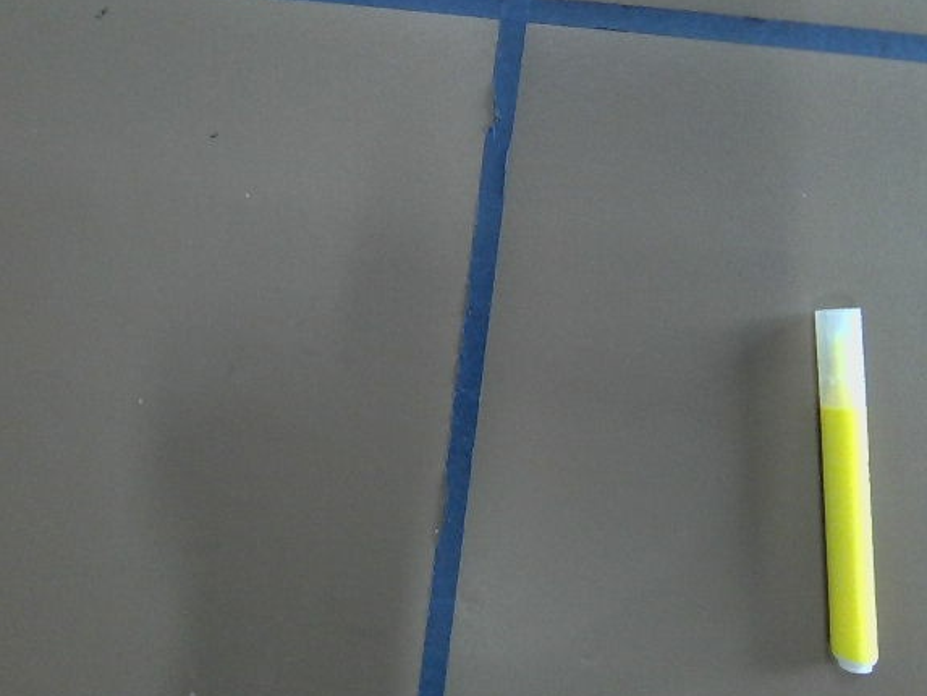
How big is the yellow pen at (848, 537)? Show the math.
Physical span ≈ 13.4 cm
Edges: (838, 310), (855, 672)
Span in the image = sqrt((855 - 838)^2 + (672 - 310)^2) = 362 px
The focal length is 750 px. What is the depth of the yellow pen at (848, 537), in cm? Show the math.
Depth = focal length * physical span / span in the image = 750 * 13.4 / 362 = 27.8 cm
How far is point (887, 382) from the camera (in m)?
0.281
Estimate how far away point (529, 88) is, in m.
0.285
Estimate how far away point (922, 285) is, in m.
0.280
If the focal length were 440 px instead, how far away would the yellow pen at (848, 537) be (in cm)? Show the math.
Depth = focal length * physical span / span in the image = 440 * 13.4 / 362 = 16.3 cm
